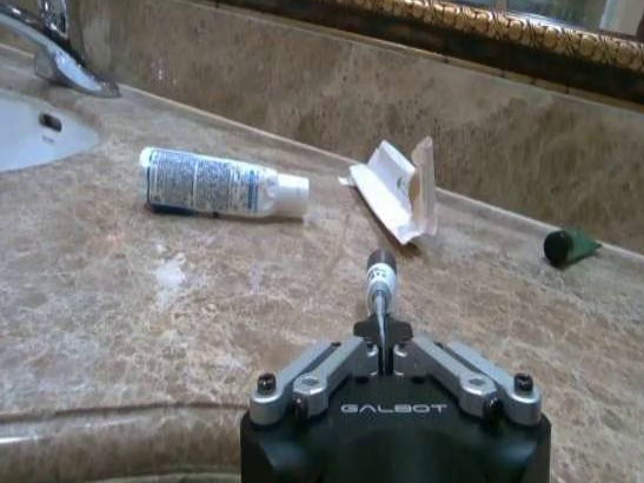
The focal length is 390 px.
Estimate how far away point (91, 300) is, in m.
0.23
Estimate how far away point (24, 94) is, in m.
0.55
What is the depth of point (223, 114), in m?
0.60
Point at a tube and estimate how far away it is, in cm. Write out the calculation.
Position in the image: (217, 183)
Edges: (140, 177), (309, 194)
Size in pixels = √((309 − 140)² + (194 − 177)²) = 170 px
Actual size ≈ 13.8 cm
Depth = focal length × actual size ÷ size in pixels = 390 × 13.8 ÷ 170 = 31.7 cm
